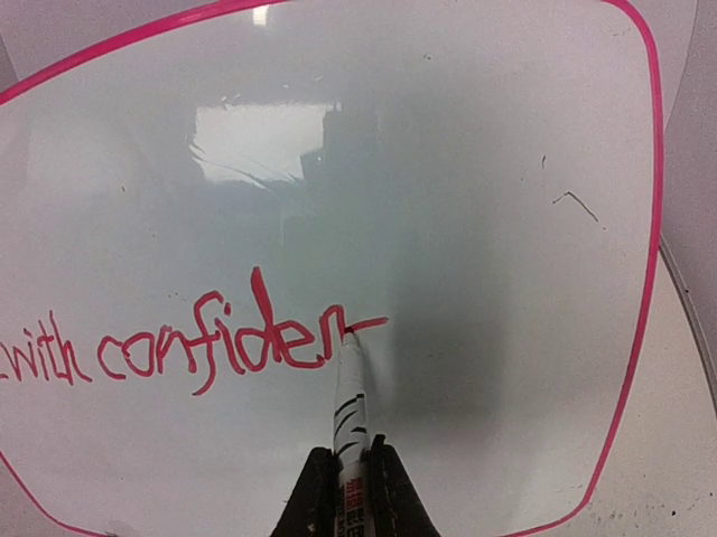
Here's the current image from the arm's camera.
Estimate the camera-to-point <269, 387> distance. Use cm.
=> About 17.2 cm.
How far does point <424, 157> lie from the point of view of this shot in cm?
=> About 13.8 cm.
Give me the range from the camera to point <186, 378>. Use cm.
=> About 17.1 cm.
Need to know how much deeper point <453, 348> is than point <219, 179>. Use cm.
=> About 2.5 cm.
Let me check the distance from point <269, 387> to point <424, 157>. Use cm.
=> About 12.2 cm.
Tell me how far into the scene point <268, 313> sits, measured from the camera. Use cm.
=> About 15.9 cm.
